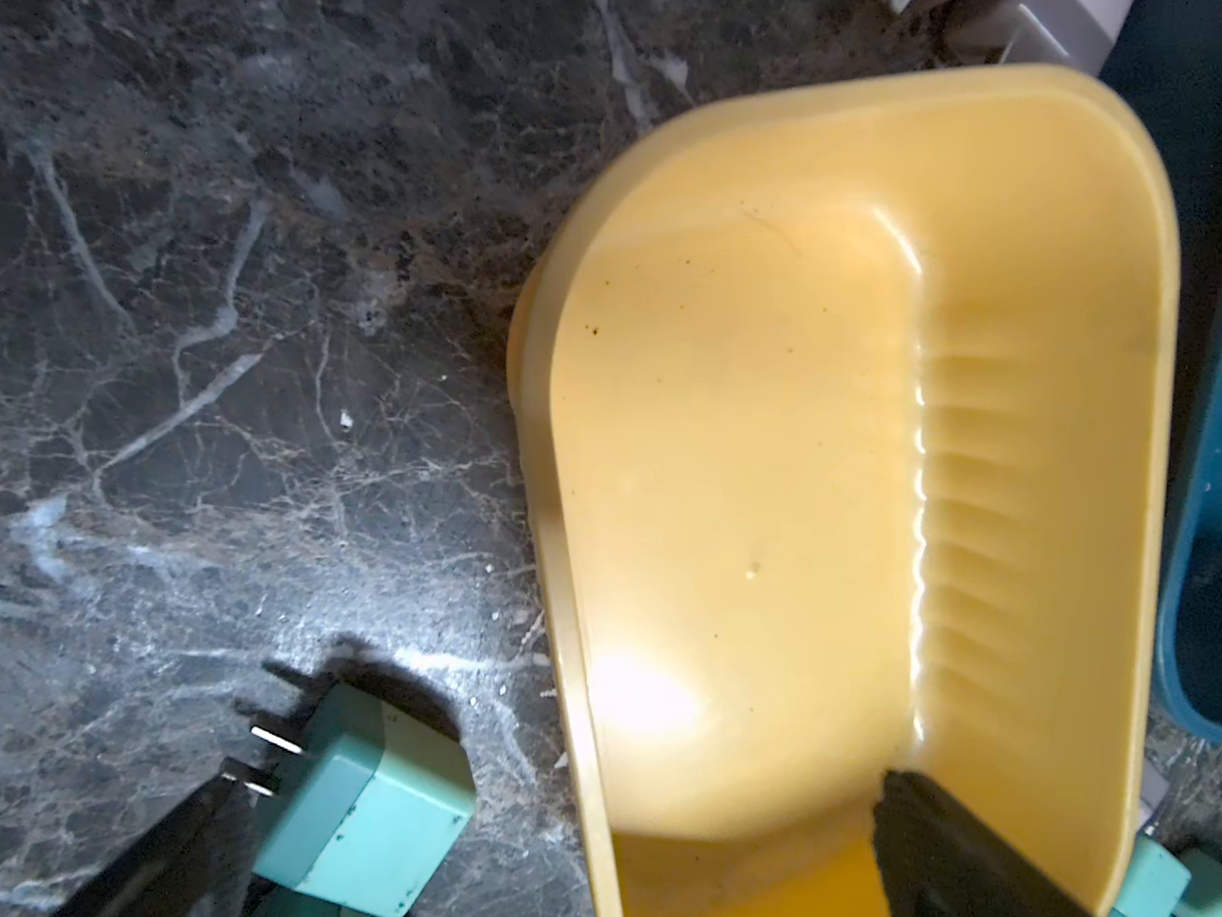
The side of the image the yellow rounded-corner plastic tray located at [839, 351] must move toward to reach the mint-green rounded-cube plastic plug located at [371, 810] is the left.
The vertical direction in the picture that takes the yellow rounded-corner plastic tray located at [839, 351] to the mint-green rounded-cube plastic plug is down.
